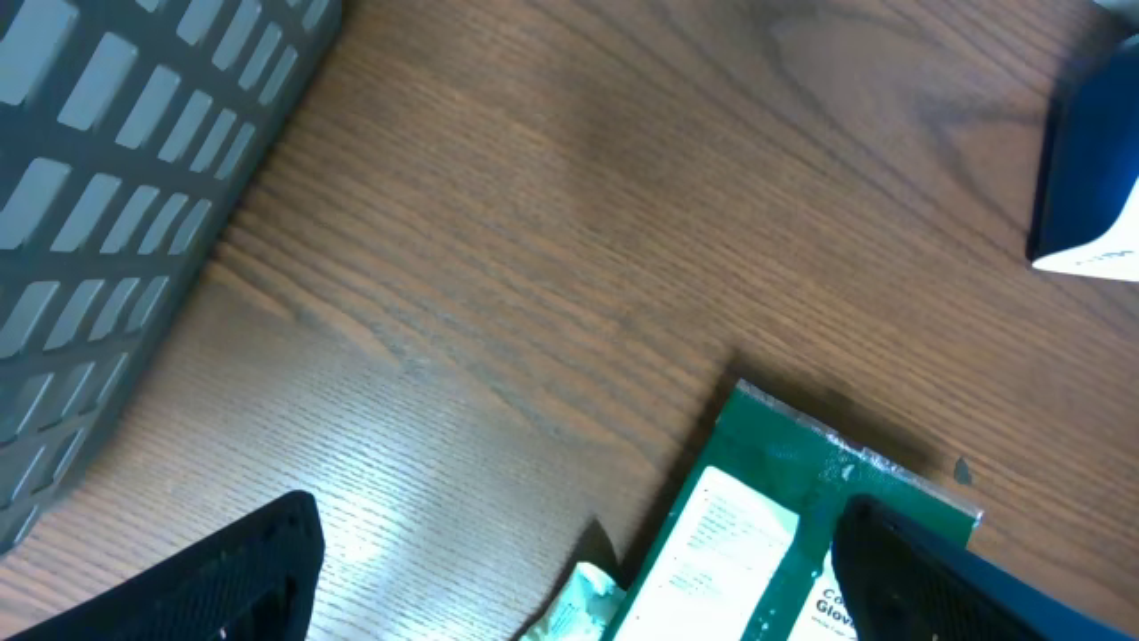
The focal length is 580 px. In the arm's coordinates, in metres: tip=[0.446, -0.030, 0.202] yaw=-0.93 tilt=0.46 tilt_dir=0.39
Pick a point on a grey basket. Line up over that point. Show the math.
Grey basket: at (152, 86)
Going straight down, the gripper lands at: (523, 381)
Gap right in the image ≈ -0.114 m
Gap up in the image ≈ 0.100 m
Image right, in the arm's axes = (cos(yaw), sin(yaw)) = (cos(-0.93), sin(-0.93)) = (0.598, -0.802)
Image up, in the arm's axes = (-sin(yaw), cos(yaw)) = (0.802, 0.598)
Move = gap right * image right + gap up * image up = -0.114 * (0.598, -0.802) + 0.100 * (0.802, 0.598) = (0.012, 0.151) m
Goal = tip + move = (0.446, -0.030) + (0.012, 0.151) = (0.458, 0.121) m
Length of the move = sqrt(0.012^2 + 0.151^2) = 0.151 m
Lined up before moving (within 0.02 m)? 0.151 >= 0.02, so no
